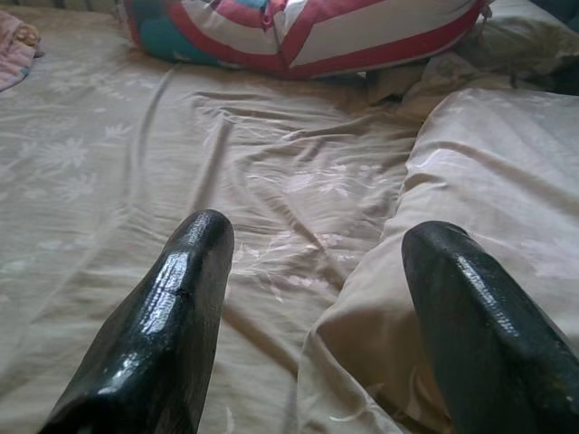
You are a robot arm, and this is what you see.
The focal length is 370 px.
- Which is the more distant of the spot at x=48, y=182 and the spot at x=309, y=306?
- The spot at x=48, y=182.
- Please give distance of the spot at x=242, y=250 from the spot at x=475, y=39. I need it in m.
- Approximately 0.693 meters.
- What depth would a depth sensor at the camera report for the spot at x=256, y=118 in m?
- Approximately 0.738 meters.
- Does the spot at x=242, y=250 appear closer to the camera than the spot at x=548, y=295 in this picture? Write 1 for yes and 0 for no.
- 0
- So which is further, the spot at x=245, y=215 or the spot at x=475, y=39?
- The spot at x=475, y=39.
